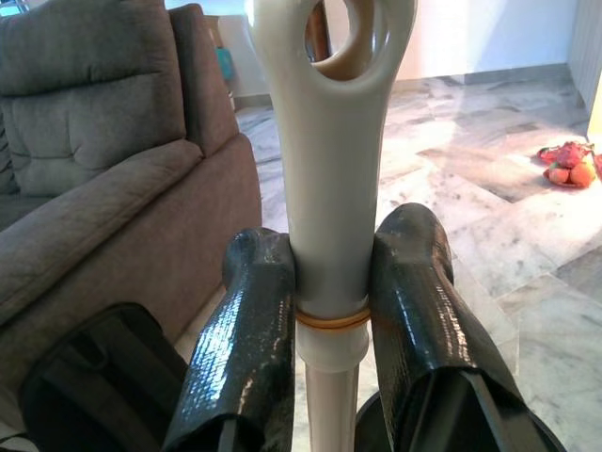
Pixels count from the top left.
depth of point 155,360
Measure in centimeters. I'd estimate 80.8 cm.
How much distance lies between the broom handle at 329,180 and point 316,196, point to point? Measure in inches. That's roughly 0.2 in.
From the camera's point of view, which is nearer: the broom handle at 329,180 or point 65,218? The broom handle at 329,180, it seems.
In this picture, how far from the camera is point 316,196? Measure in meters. It's about 0.079 m away.
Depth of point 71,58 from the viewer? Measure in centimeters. About 93.2 cm from the camera.
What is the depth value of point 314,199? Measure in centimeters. I'd say 8.0 cm.
